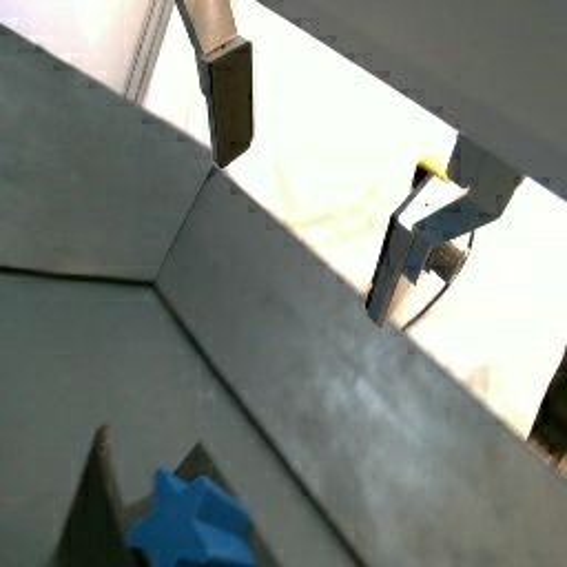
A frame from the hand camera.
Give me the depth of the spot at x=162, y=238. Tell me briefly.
That's 53.3 centimeters.
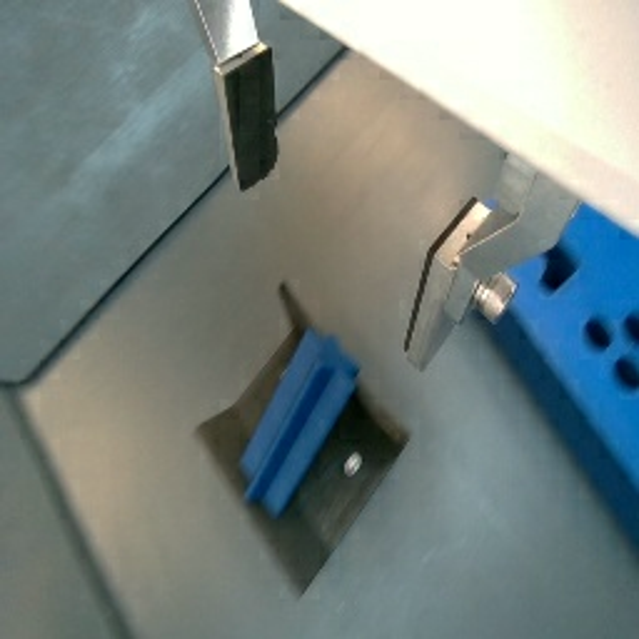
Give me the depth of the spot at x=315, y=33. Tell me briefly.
That's 41.8 centimeters.
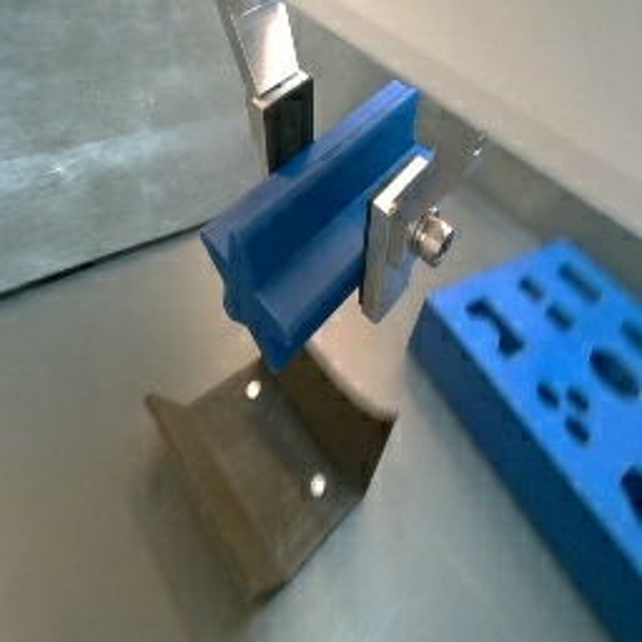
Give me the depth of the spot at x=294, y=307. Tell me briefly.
That's 12.6 centimeters.
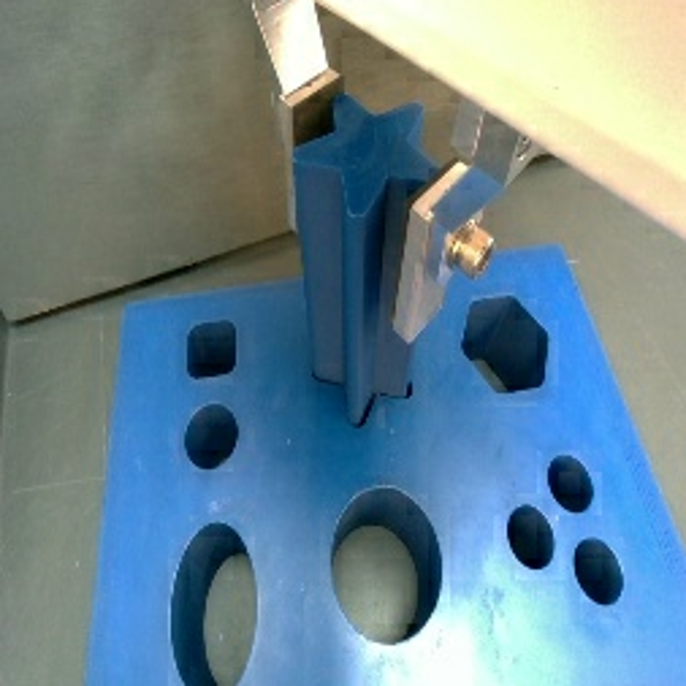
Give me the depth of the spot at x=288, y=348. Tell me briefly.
That's 19.6 centimeters.
